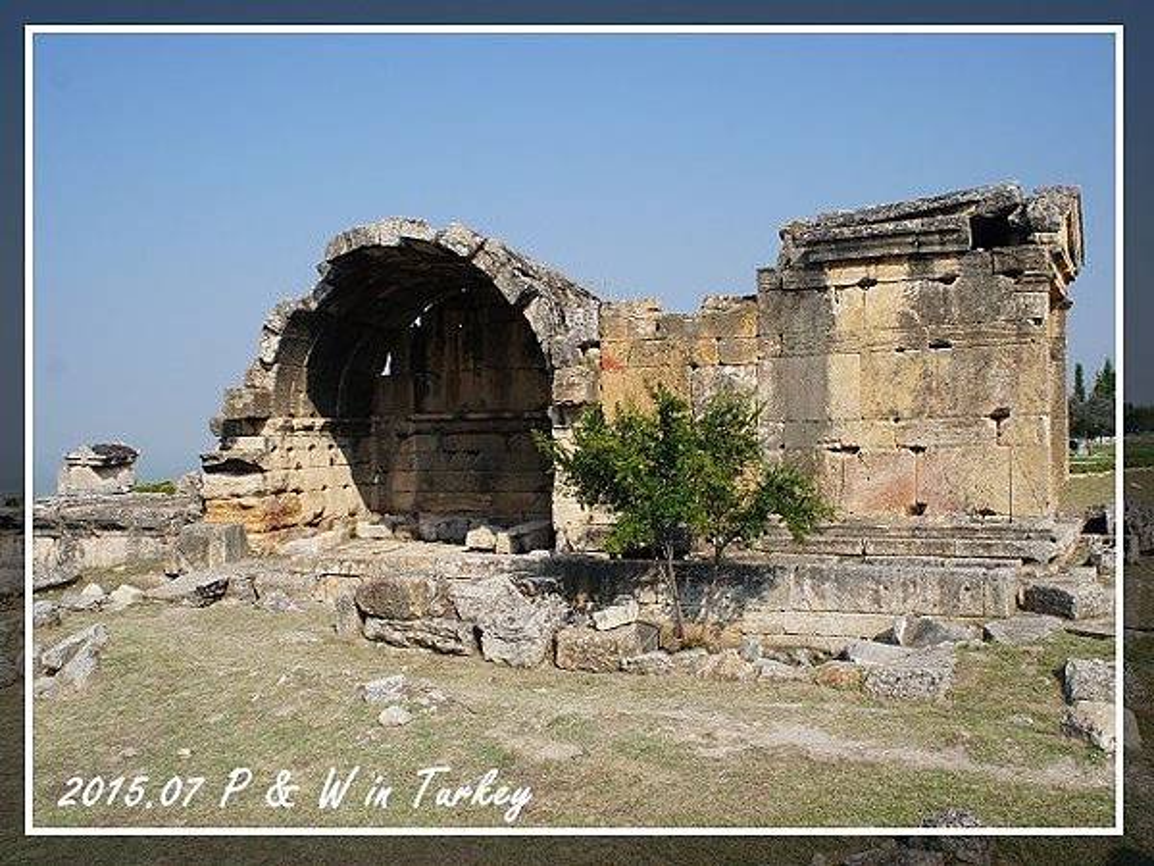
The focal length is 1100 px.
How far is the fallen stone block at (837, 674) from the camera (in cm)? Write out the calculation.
Edge pixels: (812, 677), (863, 677)
Actual size ≈ 39.4 cm
Apparent size = 863 − 812 = 51 px
Depth = focal length × actual size ÷ apparent size = 1100 × 39.4 ÷ 51 = 849.8 cm
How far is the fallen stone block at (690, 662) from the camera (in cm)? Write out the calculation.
Edge pixels: (670, 657), (709, 657)
Actual size ≈ 32.4 cm
Apparent size = 709 − 670 = 39 px
Depth = focal length × actual size ÷ apparent size = 1100 × 32.4 ÷ 39 = 913.8 cm
